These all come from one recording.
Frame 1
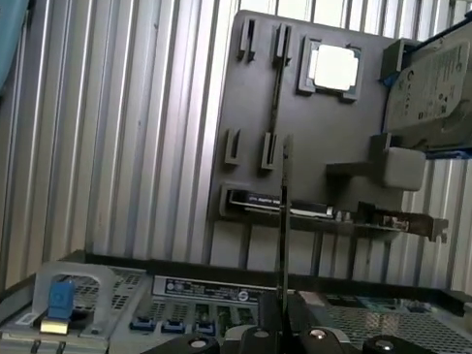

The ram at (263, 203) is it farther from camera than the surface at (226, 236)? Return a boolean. False
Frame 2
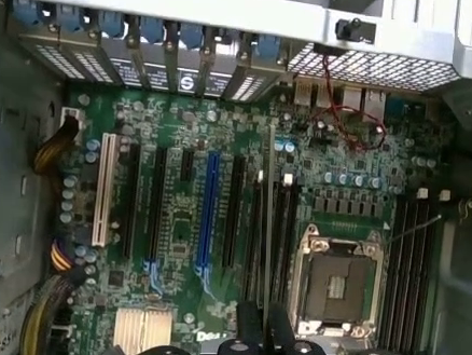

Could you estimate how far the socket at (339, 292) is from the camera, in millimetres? 362 mm from the camera.
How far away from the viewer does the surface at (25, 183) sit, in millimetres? It's roughly 276 mm from the lens.
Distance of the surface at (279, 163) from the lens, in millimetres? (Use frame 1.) 397 mm.
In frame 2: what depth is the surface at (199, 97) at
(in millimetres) It's about 343 mm away.
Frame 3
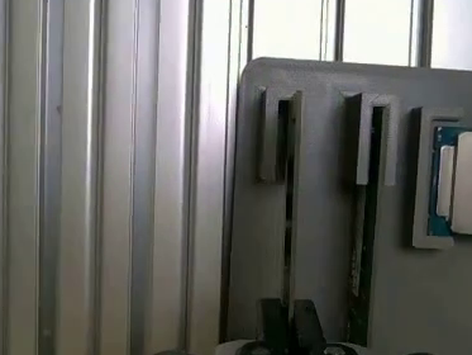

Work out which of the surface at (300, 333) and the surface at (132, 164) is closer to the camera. The surface at (300, 333) is closer to the camera.
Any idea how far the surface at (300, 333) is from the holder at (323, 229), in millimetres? Around 92 mm.
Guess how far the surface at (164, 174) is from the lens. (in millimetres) It's about 217 mm away.
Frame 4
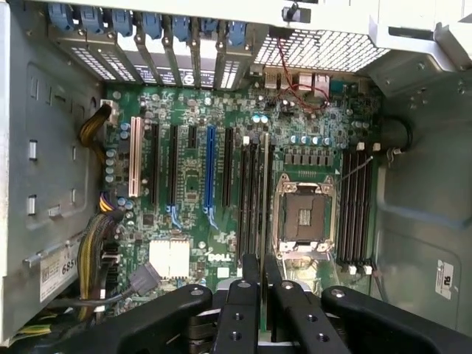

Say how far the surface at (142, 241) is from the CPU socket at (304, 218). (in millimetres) Looks like 192 mm.
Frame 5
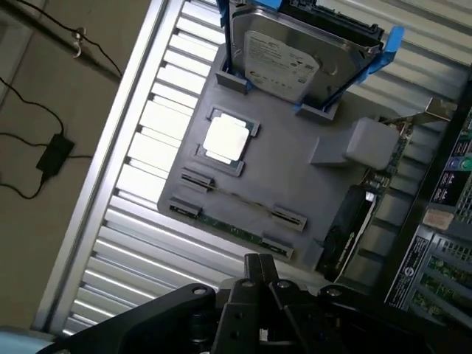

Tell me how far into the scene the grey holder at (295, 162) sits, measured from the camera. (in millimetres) The camera is 327 mm from the grey holder at (295, 162).
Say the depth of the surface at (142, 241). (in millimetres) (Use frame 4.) About 330 mm.
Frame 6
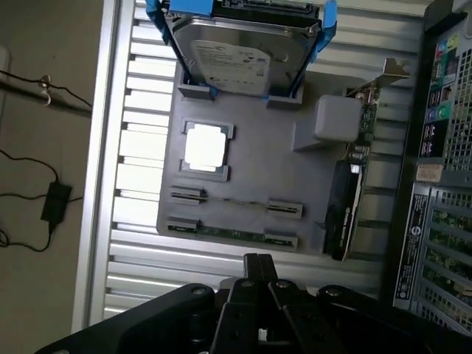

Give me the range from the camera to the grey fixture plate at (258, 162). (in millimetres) 329 mm.
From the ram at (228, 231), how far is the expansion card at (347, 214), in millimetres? Roughly 135 mm in a straight line.
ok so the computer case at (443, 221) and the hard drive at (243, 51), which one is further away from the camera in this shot The more distant is the computer case.
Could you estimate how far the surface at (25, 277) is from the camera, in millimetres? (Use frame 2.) 291 mm, roughly.
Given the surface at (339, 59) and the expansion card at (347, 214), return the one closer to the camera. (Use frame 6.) The expansion card at (347, 214) is in front.
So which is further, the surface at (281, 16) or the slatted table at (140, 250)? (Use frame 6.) the slatted table at (140, 250)
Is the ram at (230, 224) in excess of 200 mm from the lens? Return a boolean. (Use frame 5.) True
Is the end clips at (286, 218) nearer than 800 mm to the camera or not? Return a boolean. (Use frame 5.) True
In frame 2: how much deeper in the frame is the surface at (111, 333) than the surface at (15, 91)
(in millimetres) 89 mm behind.
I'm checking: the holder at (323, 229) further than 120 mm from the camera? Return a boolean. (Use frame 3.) True
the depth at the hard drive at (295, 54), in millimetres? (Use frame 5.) Its depth is about 212 mm.
